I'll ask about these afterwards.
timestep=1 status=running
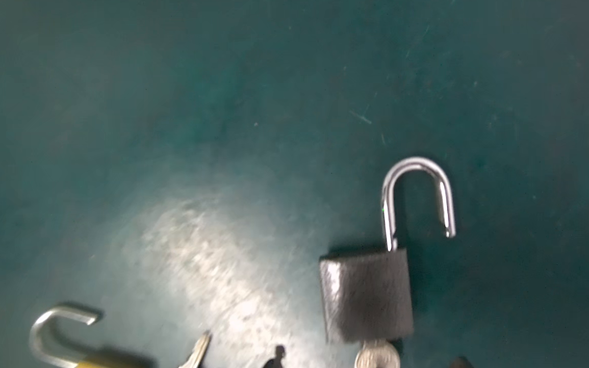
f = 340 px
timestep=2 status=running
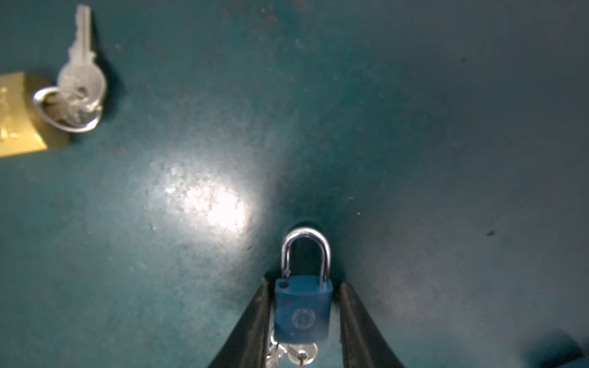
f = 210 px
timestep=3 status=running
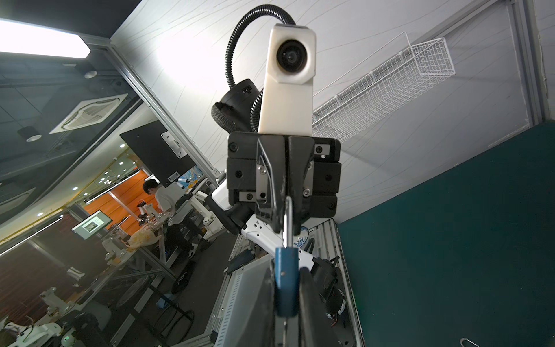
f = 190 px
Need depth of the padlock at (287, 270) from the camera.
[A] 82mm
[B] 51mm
A
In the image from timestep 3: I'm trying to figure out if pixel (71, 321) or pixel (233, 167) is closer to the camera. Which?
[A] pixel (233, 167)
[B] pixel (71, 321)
A
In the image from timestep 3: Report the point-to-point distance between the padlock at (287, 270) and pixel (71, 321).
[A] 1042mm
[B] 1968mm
A
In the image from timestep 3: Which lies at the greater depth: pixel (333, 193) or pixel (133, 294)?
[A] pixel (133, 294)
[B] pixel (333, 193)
A
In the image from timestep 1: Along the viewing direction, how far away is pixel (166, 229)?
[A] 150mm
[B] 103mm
A
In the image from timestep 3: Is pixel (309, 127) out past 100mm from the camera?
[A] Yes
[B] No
A
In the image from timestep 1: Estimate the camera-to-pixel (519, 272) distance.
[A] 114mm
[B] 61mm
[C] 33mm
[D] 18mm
A
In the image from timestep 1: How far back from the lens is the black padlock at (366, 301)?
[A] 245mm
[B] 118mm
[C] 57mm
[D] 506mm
B
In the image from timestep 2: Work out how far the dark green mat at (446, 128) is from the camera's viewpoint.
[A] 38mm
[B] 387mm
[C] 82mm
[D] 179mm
C
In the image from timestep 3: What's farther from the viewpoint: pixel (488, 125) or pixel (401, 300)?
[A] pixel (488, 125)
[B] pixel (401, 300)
A
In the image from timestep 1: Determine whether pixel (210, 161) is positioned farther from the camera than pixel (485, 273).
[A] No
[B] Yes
B
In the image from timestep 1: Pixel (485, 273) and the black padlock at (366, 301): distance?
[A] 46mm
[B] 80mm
A
